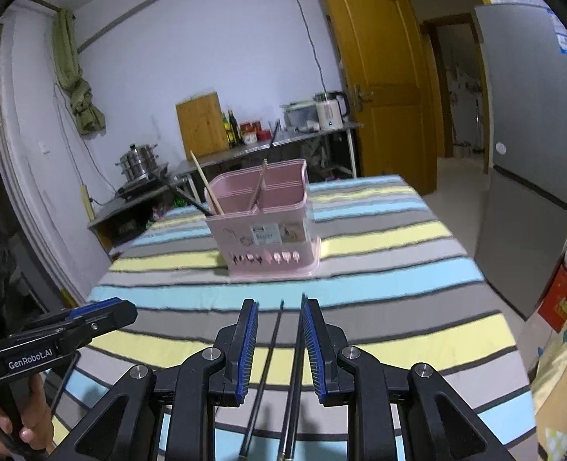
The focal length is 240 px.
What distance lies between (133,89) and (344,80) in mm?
1617

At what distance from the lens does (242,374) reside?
0.069 metres

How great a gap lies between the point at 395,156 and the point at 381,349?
176.6 centimetres

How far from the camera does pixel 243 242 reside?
0.335 meters

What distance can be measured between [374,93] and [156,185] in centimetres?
154.2

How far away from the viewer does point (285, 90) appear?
62.45 inches

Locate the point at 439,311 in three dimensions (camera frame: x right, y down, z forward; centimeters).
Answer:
(17.8, 8.7, 21.9)

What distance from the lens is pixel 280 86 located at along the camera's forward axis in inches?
61.51

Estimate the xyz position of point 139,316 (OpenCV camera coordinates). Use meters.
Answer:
(-0.239, 0.139, 0.330)

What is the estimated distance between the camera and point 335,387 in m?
0.062

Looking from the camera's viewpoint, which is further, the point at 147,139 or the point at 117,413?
the point at 147,139

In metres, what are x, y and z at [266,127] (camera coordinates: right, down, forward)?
(-0.120, -0.763, 1.677)

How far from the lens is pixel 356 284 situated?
0.294 m

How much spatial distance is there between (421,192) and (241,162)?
5.092 ft

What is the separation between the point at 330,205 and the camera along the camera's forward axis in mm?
508

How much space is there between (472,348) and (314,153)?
5.522 ft

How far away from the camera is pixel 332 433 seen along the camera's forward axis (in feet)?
0.487

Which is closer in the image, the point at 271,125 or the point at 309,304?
the point at 309,304

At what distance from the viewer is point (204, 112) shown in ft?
4.845

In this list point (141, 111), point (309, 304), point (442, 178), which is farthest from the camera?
point (442, 178)

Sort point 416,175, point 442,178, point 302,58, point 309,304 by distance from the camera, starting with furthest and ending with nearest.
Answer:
1. point 442,178
2. point 416,175
3. point 302,58
4. point 309,304

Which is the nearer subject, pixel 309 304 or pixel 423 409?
pixel 423 409

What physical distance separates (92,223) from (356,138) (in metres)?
1.821
